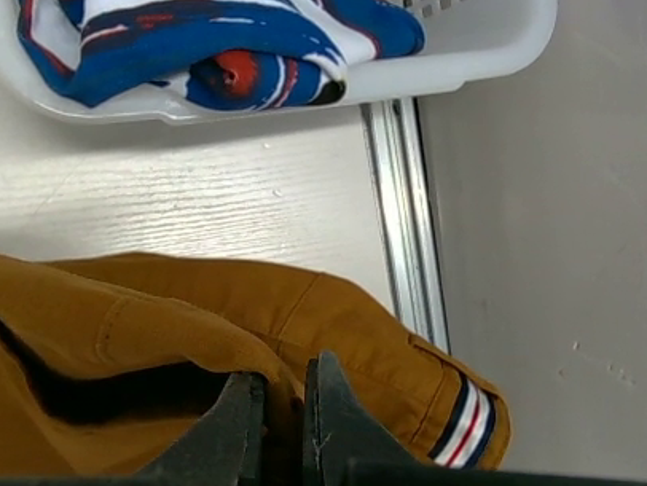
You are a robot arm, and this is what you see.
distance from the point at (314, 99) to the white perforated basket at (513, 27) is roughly 5.1 inches
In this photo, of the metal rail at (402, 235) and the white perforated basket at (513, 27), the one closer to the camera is the white perforated basket.
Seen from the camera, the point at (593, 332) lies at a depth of 13.3 inches.
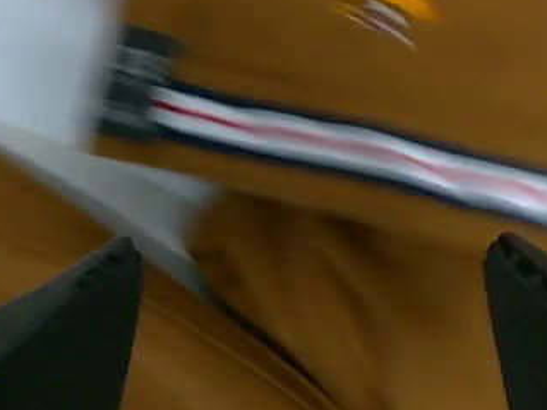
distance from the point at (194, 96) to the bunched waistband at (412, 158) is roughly 2.9 inches
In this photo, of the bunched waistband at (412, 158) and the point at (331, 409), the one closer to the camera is the bunched waistband at (412, 158).
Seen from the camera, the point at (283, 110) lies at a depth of 8.6 inches.
